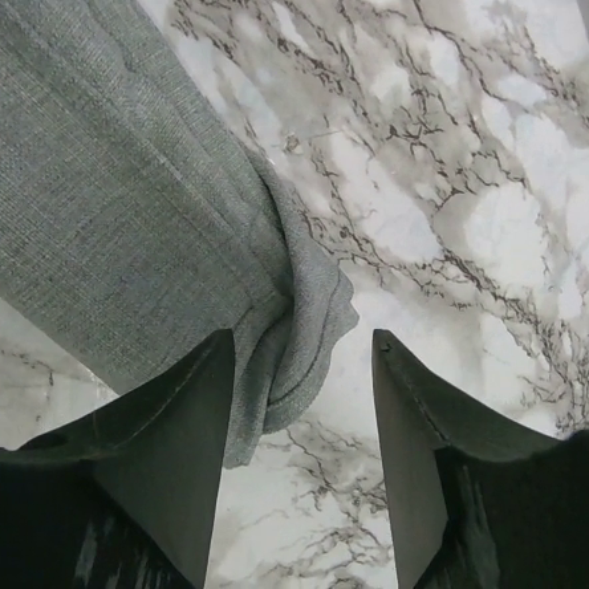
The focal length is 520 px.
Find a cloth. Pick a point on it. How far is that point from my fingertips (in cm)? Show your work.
Where the fingertips would meet: pixel (301, 342), depth: about 14.9 cm
Cloth: pixel (68, 165), depth: about 14.5 cm
Ahead = object depth - fingertip depth = 14.5 - 14.9 = -0.4 cm
Right of the fingertips: about -6.6 cm
Down from the fingertips: about -5.0 cm
Total distance = sqrt(ahead^2 + right^2 + down^2) = sqrt((-0.4)^2 + (-6.6)^2 + (-5.0)^2) = 8.3 cm
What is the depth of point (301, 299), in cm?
17.9
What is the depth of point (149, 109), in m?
0.15
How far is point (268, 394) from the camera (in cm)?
18.3
